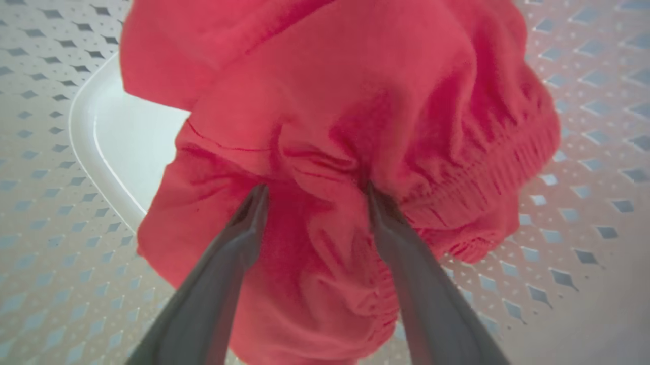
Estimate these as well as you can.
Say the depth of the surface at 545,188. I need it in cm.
about 13.0 centimeters
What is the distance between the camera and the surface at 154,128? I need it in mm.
about 171 millimeters
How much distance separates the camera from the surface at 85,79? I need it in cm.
about 14.6 centimeters
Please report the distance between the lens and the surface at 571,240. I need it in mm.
about 116 millimeters
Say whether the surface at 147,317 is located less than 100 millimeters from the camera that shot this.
nope
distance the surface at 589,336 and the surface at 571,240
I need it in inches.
about 1.7 inches
